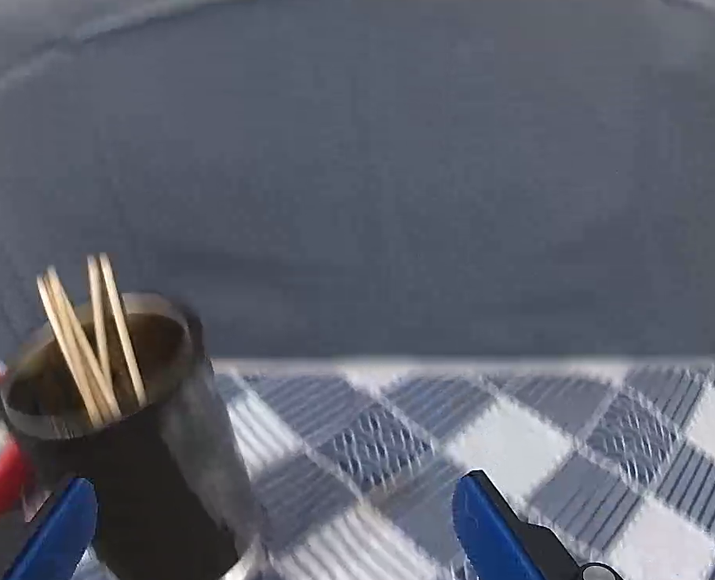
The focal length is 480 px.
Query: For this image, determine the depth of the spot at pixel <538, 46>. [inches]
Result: 11in
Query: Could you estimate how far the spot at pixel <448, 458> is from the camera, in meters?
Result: 0.34m
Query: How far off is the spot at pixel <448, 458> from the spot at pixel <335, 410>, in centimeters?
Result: 10cm
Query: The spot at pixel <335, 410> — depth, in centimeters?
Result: 39cm
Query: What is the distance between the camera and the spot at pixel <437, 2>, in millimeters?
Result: 271mm
